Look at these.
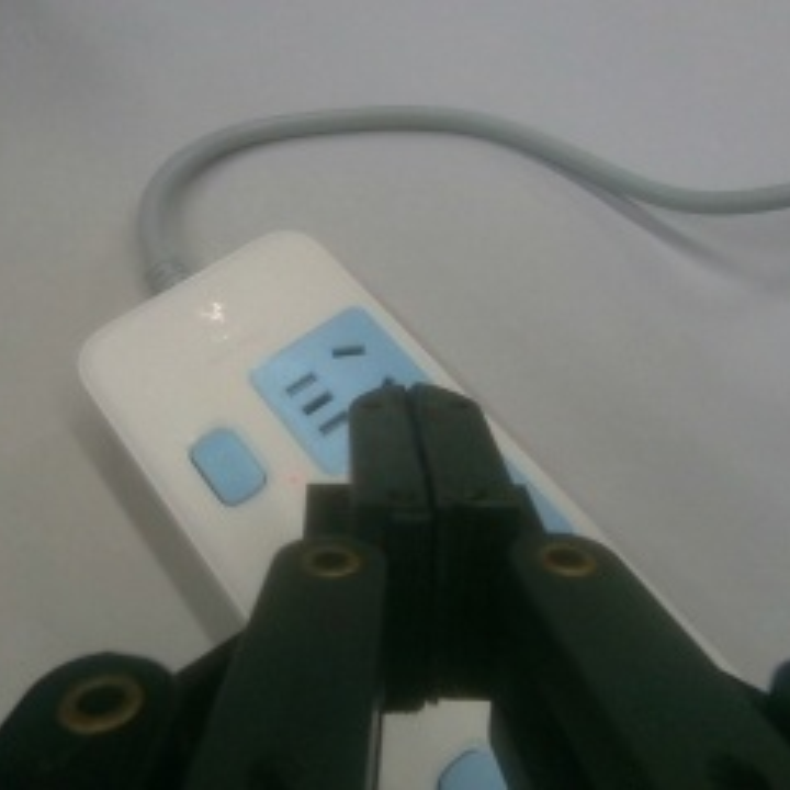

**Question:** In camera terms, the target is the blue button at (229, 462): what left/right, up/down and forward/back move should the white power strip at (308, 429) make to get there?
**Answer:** 0.017m left, 0.007m down, 0.004m back.

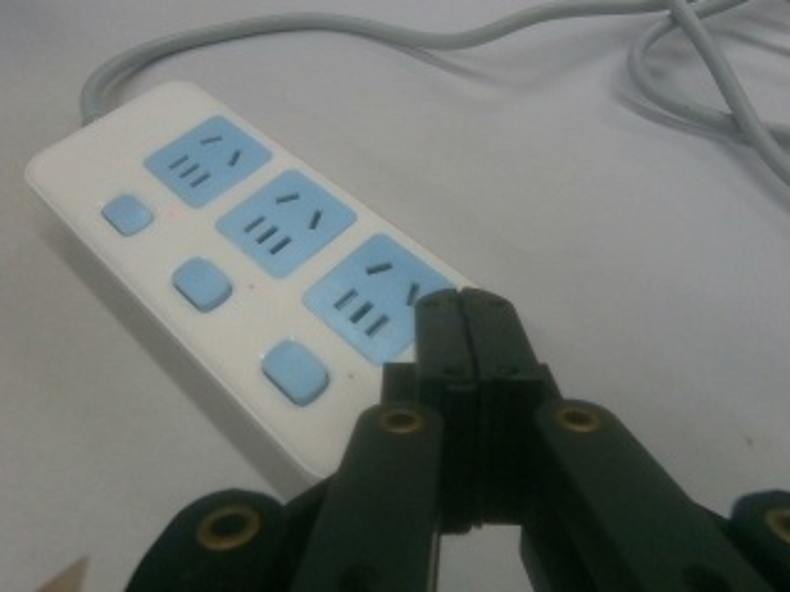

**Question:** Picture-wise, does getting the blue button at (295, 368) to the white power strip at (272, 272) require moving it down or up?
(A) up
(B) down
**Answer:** (A) up

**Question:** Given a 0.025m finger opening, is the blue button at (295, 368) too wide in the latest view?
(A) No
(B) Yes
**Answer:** (A) No

